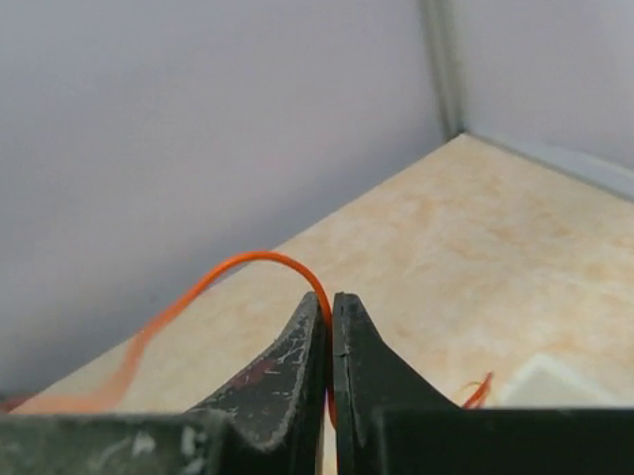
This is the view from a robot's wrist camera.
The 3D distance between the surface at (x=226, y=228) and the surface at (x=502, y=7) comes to 45.7 cm.
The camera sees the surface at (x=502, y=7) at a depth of 71.7 cm.
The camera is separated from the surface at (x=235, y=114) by 73.4 cm.
